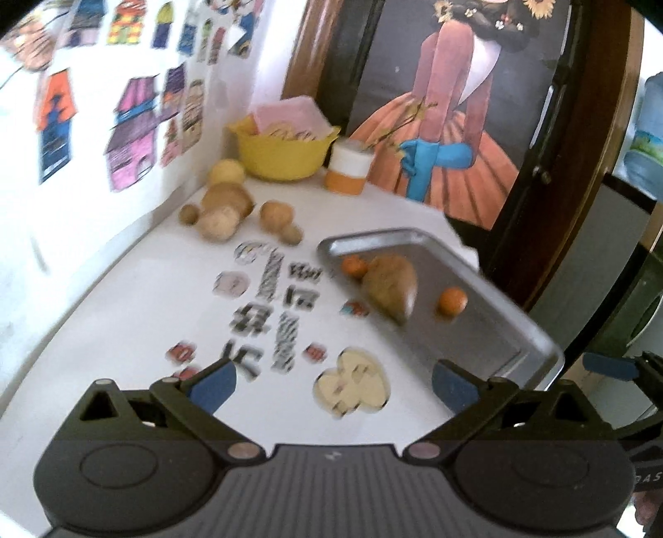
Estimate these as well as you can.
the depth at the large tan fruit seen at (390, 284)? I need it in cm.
29.8 cm

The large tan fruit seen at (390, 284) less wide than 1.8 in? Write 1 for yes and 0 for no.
0

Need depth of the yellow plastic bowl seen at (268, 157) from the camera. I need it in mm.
494 mm

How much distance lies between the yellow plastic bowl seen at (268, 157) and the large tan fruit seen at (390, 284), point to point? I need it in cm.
34.2 cm

